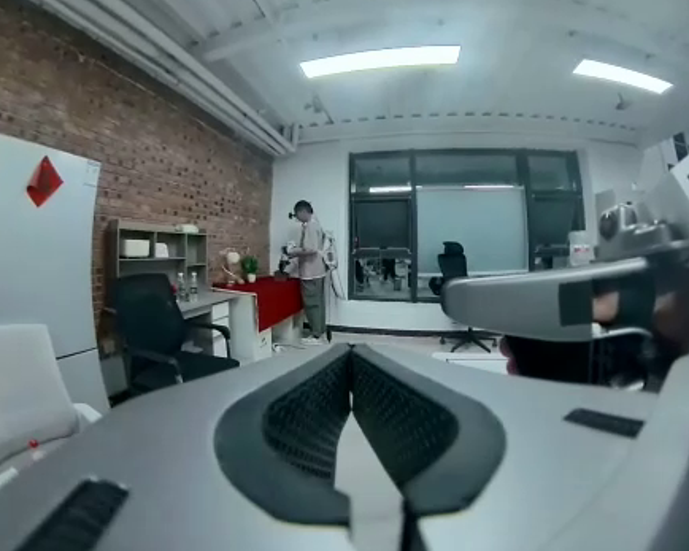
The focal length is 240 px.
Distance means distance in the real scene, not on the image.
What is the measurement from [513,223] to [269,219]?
11.305 feet

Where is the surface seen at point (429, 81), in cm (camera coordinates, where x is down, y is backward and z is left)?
(-197.0, -191.8, -90.6)

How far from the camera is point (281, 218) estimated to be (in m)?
3.267

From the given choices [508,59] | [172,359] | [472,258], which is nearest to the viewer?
[172,359]

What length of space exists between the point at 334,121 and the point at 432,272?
2465 mm

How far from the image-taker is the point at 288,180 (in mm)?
3194

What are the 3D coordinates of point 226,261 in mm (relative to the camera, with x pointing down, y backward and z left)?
(-123, -2410, 1252)

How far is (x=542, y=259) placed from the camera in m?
2.824

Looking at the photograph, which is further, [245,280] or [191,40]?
[245,280]

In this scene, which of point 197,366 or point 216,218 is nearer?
point 197,366

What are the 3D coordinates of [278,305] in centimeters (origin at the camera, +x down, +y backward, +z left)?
(31.7, -243.7, 66.7)

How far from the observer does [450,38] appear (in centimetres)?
129.4

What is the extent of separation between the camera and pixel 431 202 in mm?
3114

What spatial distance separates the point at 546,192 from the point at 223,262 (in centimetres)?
429.9

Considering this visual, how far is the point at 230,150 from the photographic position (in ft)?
7.562

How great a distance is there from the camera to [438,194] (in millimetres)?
3081

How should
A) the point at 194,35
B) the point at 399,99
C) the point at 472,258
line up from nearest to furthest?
the point at 194,35, the point at 399,99, the point at 472,258

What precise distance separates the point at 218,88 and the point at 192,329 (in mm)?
2039

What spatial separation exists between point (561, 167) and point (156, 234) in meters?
4.895

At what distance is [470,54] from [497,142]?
1.565 m

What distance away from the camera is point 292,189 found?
10.485 ft

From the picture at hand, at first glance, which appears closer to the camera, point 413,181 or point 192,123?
point 192,123

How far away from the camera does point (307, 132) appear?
2.954 meters
